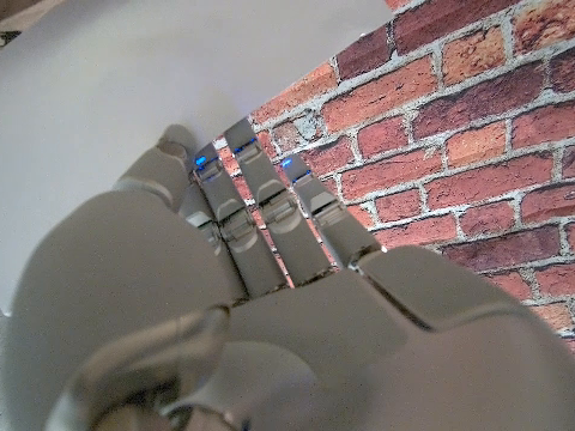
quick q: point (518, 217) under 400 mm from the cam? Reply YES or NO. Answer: NO
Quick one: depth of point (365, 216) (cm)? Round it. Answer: The estimated depth of point (365, 216) from the camera is 62 cm.
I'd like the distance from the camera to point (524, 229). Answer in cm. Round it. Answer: From the viewpoint of this photo, point (524, 229) is 59 cm away.
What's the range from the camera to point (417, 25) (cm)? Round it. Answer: From the lens, point (417, 25) is about 50 cm away.
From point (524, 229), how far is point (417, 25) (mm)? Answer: distance from point (524, 229) to point (417, 25) is roughly 404 mm
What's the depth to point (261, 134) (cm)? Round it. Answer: The range from the camera to point (261, 134) is 57 cm.
